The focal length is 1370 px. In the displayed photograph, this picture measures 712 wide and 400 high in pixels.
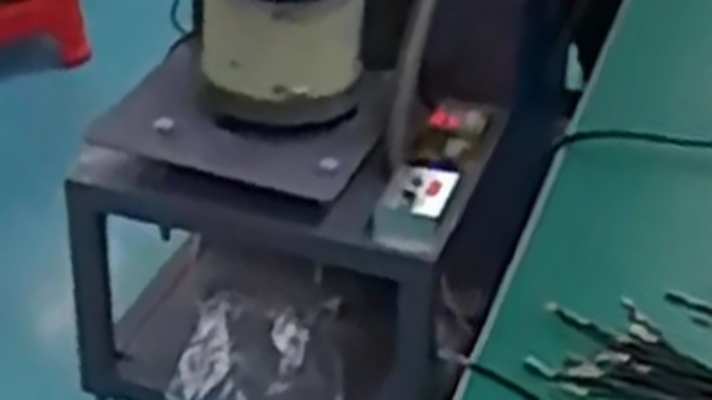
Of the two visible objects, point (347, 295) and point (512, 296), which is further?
point (347, 295)

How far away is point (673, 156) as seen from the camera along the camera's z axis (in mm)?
1236

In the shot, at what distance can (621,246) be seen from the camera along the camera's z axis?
1.351 meters

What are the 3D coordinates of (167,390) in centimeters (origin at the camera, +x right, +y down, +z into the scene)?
(-25.3, 25.5, 183.1)

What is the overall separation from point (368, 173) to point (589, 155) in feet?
1.336

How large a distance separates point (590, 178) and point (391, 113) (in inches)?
14.93

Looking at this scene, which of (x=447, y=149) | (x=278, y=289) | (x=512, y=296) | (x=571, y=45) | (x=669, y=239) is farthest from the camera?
(x=571, y=45)

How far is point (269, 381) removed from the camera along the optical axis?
71.73 inches

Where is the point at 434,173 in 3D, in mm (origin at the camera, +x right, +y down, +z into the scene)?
(89, -31, 1563)

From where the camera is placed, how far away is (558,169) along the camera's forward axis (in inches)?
52.40

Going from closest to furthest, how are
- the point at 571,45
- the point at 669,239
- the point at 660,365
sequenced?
the point at 660,365, the point at 669,239, the point at 571,45

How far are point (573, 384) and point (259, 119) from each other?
75.7 centimetres

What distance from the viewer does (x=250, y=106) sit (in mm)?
1602

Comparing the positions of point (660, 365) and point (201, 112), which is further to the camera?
point (201, 112)

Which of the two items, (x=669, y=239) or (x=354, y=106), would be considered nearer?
(x=669, y=239)

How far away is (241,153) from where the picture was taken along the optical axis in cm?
162.6

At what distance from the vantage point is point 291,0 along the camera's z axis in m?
1.521

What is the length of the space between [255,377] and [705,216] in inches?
30.25

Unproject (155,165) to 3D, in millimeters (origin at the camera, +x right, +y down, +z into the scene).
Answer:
(-244, -41, 1656)

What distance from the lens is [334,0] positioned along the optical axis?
1.478m

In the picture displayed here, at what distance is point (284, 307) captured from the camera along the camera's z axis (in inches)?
73.81

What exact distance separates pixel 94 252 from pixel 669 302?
2.868ft

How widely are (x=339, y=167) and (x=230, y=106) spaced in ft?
0.493
